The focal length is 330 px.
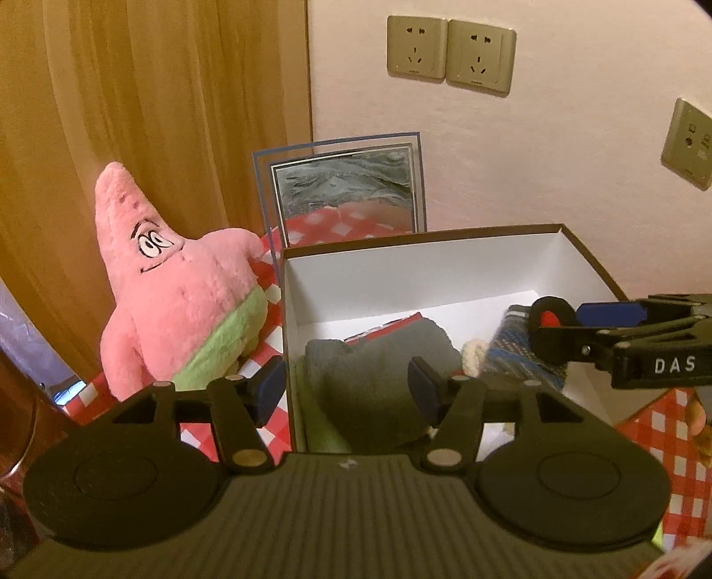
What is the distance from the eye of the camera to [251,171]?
1.491 feet

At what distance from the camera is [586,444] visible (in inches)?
2.05

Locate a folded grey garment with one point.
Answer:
[382,369]

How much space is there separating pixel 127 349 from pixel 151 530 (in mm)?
264

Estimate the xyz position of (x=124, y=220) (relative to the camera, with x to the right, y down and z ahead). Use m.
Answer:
(-0.216, -0.060, 0.266)

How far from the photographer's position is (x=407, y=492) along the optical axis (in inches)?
1.92

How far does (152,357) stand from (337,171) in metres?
0.29

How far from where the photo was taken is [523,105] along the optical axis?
12.77 inches

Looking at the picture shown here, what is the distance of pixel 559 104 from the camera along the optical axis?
294 mm

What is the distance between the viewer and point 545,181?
363 millimetres

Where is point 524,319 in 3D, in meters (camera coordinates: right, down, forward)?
(0.202, 0.042, 0.341)

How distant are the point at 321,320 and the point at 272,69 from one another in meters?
0.36

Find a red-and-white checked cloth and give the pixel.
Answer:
(668,445)

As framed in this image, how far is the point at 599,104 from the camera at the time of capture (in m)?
0.26

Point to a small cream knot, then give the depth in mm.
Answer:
[474,356], 333 mm

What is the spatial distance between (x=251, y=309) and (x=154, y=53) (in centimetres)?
30.2

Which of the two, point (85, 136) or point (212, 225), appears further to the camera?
point (212, 225)

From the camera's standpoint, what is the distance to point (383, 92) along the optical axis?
0.42 meters

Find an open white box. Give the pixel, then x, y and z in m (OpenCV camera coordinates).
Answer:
(445, 267), at (0.109, -0.018, 0.364)

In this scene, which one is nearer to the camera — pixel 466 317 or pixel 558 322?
pixel 558 322

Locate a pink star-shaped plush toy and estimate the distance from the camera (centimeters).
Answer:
[177, 285], 26.3 centimeters

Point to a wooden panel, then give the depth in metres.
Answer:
[155, 111], 0.286 metres

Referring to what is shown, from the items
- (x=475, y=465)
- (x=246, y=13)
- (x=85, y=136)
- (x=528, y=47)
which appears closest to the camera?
(x=475, y=465)
